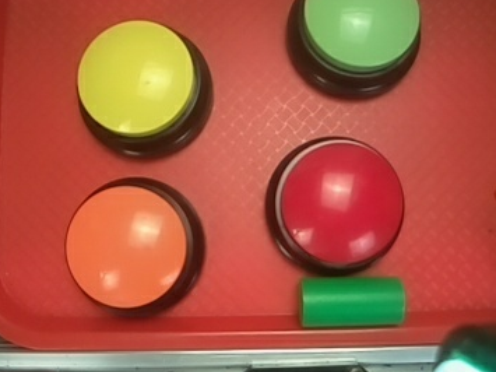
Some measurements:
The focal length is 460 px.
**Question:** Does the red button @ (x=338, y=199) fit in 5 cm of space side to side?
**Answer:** nope

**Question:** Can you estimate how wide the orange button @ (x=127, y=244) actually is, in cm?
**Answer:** around 6.9 cm

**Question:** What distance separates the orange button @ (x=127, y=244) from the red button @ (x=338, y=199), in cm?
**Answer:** around 12.2 cm

